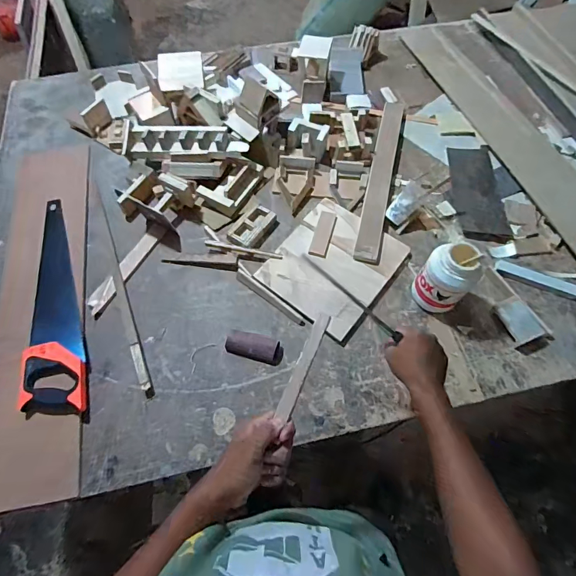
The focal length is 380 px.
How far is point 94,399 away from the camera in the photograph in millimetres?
742

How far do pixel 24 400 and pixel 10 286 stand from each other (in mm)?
271

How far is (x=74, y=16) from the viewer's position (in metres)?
1.490

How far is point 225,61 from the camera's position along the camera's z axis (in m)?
1.142

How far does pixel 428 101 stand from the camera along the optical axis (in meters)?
1.140

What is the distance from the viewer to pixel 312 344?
20.51 inches

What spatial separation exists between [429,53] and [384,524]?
5.080 ft

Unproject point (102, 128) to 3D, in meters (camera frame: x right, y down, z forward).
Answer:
(-0.527, -0.453, 1.046)

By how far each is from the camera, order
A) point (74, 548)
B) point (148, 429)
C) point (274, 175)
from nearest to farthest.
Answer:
point (148, 429) → point (274, 175) → point (74, 548)

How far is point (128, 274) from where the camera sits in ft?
2.813

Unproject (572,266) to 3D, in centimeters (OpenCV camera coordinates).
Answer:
(64.0, -5.2, 87.9)

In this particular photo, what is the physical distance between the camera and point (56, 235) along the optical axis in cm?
89.6

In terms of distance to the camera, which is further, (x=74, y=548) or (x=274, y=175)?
(x=74, y=548)

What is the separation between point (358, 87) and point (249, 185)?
20.04 inches

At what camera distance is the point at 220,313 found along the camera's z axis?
81.9cm

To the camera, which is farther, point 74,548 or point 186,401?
point 74,548

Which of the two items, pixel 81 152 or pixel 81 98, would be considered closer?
pixel 81 152

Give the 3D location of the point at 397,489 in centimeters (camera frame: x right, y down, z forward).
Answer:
(35.5, 65.1, 128.1)

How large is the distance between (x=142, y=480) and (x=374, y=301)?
0.558m

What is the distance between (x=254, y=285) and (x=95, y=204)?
471 mm

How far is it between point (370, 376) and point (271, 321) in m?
0.228

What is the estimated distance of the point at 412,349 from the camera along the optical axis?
0.603m

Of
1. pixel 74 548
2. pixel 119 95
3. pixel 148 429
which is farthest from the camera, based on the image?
pixel 74 548
